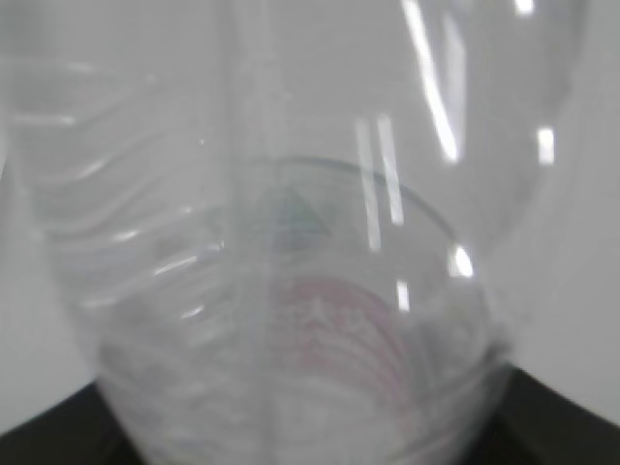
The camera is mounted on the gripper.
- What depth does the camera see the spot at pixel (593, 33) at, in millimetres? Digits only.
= 421
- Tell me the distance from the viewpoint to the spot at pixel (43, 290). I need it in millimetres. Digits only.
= 455
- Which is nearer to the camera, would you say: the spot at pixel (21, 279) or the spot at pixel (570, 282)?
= spot at pixel (570, 282)
